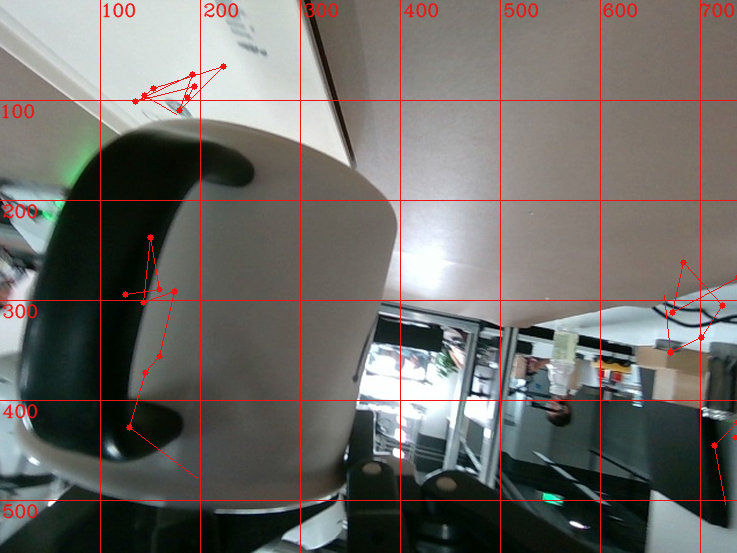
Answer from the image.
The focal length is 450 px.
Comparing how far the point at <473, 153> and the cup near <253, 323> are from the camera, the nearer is the cup near <253, 323>.
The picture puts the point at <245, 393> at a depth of 10 centimetres.
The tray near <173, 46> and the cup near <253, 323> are 25 centimetres apart.
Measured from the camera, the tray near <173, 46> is 27 centimetres away.
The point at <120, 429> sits 7 centimetres from the camera.
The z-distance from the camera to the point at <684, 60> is 21 centimetres.
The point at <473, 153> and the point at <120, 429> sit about 32 centimetres from each other.
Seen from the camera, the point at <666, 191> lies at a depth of 34 centimetres.
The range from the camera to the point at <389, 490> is 11 centimetres.
